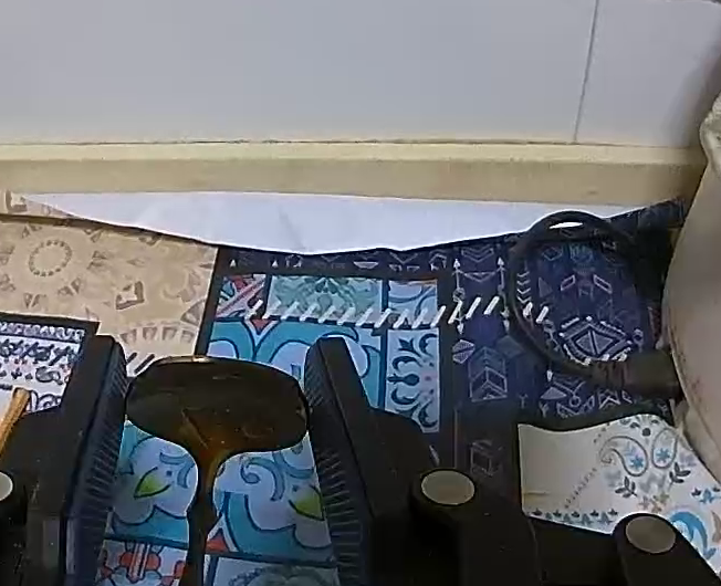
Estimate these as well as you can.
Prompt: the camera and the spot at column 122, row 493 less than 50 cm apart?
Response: Yep.

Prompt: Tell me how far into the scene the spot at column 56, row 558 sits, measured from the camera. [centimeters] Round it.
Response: Around 7 cm.

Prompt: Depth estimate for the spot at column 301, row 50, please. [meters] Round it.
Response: Roughly 0.36 m.

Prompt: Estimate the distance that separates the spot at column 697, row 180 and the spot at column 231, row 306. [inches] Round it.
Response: It comes to 12 in.

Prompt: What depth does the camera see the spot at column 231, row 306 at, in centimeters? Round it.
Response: About 38 cm.

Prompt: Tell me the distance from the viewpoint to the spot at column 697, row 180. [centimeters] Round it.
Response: About 40 cm.

